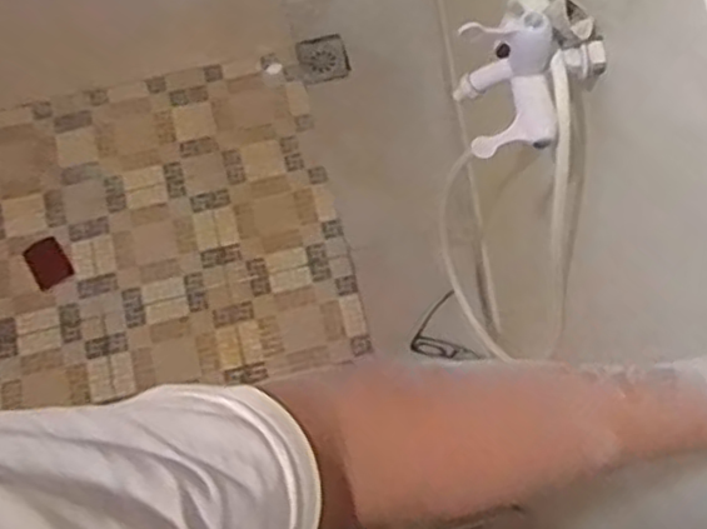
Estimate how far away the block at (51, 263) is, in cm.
165.7
